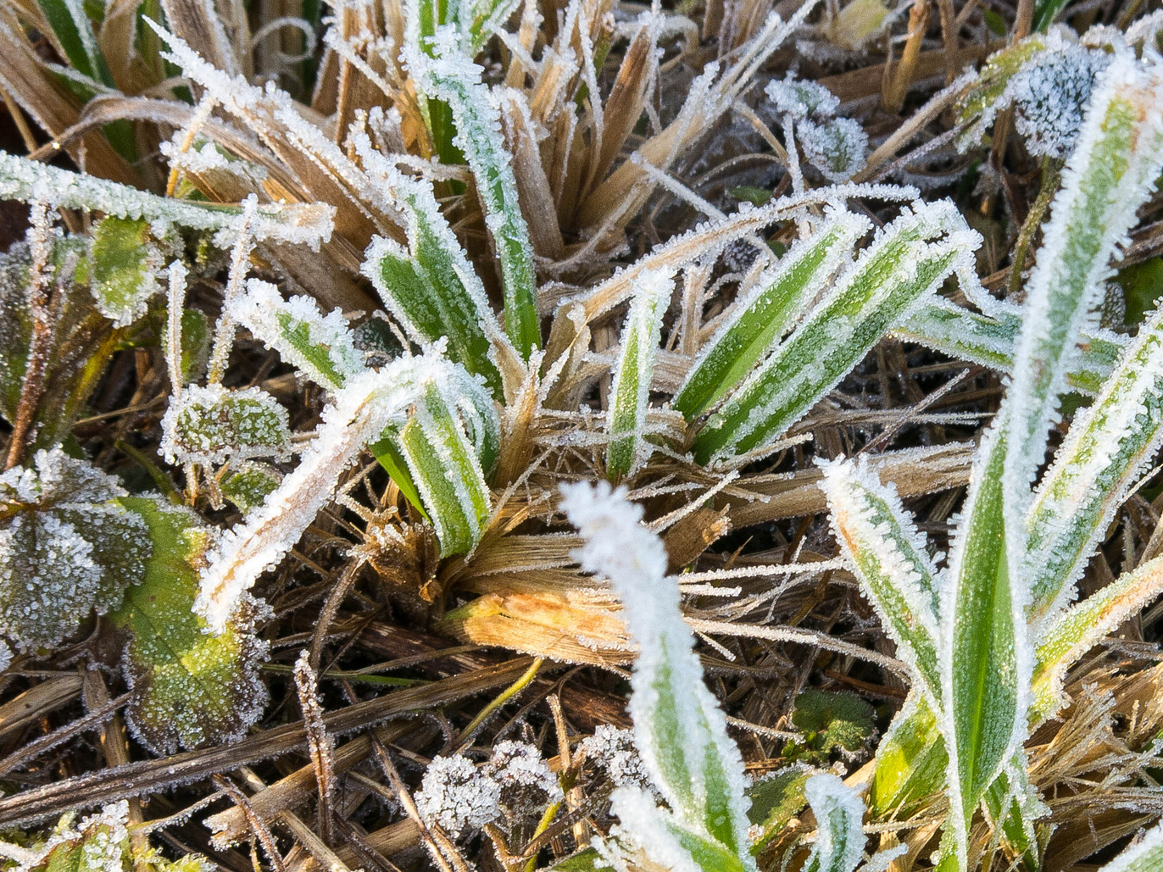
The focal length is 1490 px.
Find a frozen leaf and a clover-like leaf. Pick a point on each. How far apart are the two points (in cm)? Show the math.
Frozen leaf: at (307, 482), depth ≈ 14.4 cm
Clover-like leaf: at (181, 643), depth ≈ 16.7 cm
Difference in the image plane ≈ 2.9 cm
Depth difference = 16.7 - 14.4 = 2.3 cm
Straight-line distance = √(difference in the image plane² + depth difference²) = √(2.9² + 2.3²) = 3.7 cm
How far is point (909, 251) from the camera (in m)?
0.16
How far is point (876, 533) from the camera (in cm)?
14.6
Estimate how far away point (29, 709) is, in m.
0.17
